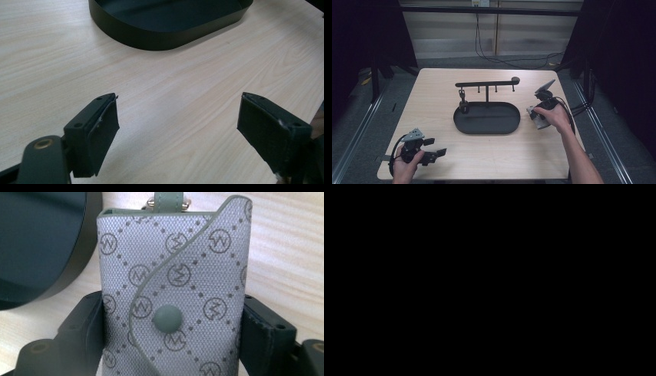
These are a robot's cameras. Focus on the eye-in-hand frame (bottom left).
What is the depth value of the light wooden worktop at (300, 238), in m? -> approximately 0.149 metres
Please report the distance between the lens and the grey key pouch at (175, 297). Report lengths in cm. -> approximately 7.6 centimetres
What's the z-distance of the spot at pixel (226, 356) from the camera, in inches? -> approximately 3.1 inches
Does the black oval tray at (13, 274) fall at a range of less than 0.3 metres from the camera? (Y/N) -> Y
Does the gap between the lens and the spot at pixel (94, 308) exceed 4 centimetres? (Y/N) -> Y
